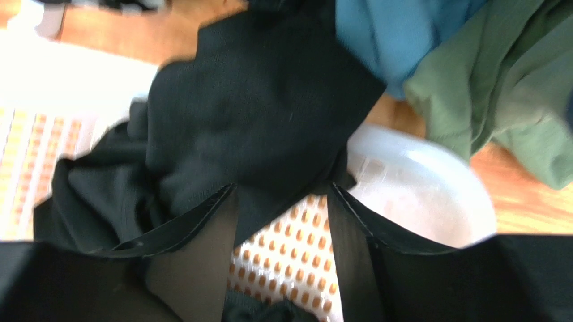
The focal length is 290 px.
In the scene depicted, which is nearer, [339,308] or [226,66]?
[226,66]

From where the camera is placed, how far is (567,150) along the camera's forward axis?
0.177m

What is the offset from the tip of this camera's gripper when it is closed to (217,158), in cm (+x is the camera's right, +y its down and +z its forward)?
(-3.3, -1.8, 0.1)

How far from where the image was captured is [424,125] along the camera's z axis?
22.1 cm

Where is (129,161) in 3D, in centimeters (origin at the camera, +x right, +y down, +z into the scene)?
(-11.8, 0.1, 22.1)

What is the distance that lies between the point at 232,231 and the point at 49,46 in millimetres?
163

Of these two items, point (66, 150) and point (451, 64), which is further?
point (66, 150)

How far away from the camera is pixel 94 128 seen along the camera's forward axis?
11.02 inches

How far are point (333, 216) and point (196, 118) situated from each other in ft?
0.267

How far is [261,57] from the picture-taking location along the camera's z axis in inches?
5.13

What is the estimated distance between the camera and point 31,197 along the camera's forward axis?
254 mm

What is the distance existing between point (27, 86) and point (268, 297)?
254 mm

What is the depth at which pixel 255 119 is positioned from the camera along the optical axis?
131mm

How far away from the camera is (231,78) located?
131mm

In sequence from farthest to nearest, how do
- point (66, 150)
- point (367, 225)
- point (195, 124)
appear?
point (66, 150), point (195, 124), point (367, 225)

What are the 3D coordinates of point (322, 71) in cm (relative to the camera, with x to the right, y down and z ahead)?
(1.8, -3.9, 12.8)

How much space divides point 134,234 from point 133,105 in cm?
8.7

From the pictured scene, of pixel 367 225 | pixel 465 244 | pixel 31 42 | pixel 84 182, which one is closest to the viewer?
pixel 367 225

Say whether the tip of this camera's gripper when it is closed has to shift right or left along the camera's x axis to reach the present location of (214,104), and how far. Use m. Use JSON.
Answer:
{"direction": "left", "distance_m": 0.032}

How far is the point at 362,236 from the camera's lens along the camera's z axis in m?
0.082

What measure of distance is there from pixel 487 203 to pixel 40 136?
1.063 ft

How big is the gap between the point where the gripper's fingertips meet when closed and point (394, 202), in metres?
0.072

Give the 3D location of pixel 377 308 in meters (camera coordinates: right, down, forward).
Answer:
(0.022, 0.035, 0.068)

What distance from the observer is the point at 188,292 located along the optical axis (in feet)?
0.240

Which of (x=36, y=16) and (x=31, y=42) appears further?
(x=36, y=16)

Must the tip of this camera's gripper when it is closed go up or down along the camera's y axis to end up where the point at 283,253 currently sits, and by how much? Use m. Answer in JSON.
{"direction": "down", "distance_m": 0.061}

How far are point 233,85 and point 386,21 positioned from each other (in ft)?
0.333
